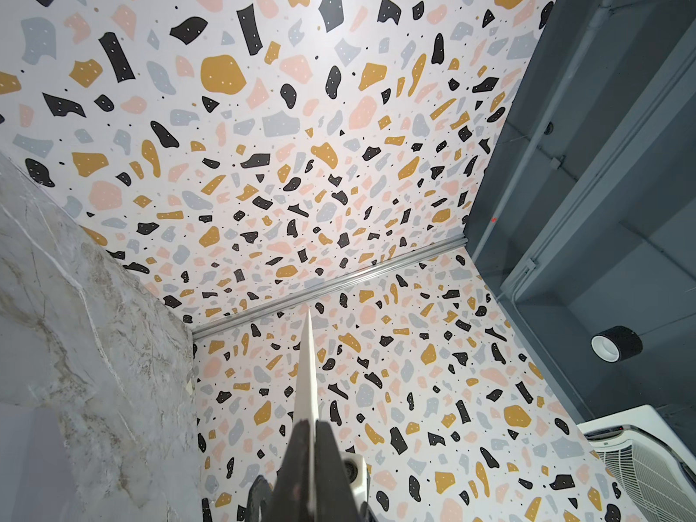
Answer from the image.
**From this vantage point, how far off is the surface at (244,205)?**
63 cm.

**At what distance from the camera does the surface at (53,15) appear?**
33 cm.

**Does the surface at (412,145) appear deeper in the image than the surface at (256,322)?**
No.

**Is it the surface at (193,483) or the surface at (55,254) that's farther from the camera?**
The surface at (193,483).

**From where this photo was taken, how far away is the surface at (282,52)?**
46 cm.

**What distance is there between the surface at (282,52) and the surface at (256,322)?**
69 cm.

